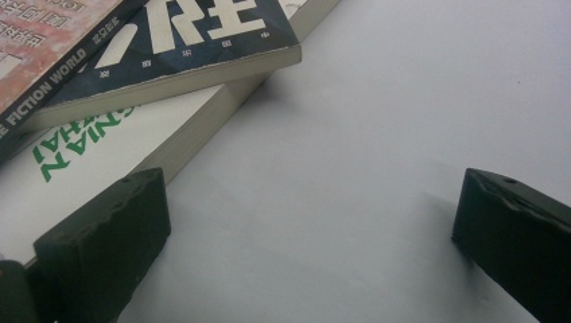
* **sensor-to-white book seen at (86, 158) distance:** 9 cm
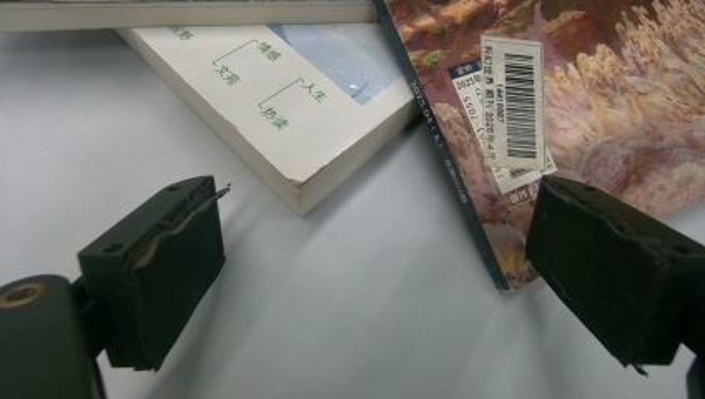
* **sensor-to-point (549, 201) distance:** 8 cm
